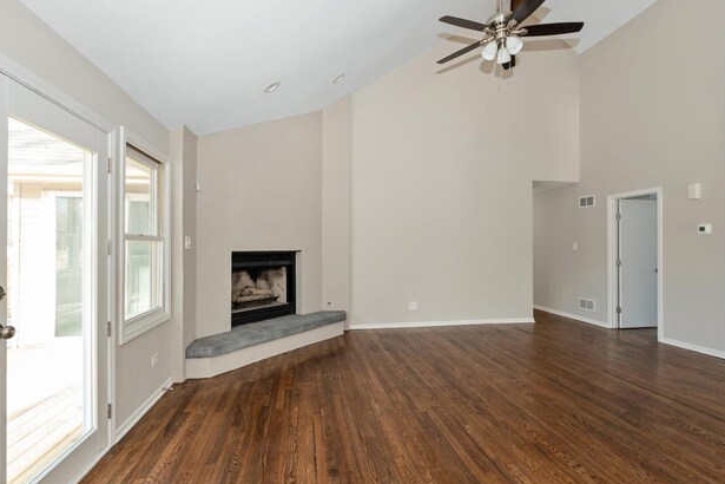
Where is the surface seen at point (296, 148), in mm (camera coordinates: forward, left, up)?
(4709, 865, 1232)

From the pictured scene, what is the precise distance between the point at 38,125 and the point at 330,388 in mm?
2633

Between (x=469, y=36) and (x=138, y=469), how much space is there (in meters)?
6.38

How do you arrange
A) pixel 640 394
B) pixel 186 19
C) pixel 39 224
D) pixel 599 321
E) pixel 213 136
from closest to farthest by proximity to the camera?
1. pixel 39 224
2. pixel 186 19
3. pixel 640 394
4. pixel 213 136
5. pixel 599 321

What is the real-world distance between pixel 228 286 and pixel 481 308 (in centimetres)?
384

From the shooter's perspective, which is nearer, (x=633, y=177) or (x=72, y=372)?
(x=72, y=372)

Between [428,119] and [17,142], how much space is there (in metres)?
4.95

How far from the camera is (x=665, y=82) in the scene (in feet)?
15.0

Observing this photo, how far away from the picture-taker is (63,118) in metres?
1.83

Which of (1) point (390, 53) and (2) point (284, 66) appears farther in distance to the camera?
(1) point (390, 53)

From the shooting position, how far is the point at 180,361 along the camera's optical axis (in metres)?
3.23

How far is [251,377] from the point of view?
341 centimetres

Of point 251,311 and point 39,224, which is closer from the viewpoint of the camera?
point 39,224

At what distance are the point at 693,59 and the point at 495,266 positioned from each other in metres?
3.46

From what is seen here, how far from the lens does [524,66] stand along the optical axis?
18.9 feet

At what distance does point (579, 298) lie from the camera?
19.6 ft

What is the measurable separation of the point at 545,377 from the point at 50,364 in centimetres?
374

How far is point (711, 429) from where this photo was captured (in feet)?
7.89

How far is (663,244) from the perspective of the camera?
4611 millimetres

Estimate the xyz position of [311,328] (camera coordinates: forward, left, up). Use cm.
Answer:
(454, 64, -110)

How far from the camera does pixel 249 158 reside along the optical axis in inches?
165

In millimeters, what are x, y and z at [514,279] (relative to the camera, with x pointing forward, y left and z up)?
(5740, -2452, -597)

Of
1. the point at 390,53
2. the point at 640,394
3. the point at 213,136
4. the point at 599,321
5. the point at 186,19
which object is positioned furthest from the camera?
the point at 599,321
